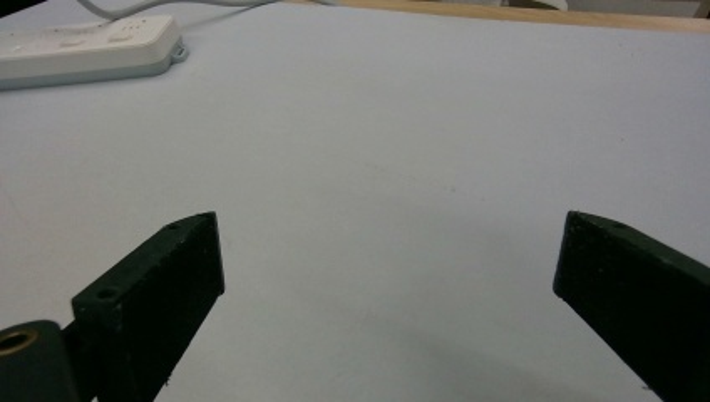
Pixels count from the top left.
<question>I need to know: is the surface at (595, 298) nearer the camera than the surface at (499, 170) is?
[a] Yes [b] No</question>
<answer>[a] Yes</answer>
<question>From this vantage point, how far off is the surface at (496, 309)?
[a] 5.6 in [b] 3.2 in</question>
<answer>[a] 5.6 in</answer>
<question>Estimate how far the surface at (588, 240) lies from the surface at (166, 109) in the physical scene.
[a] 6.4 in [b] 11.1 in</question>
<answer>[b] 11.1 in</answer>
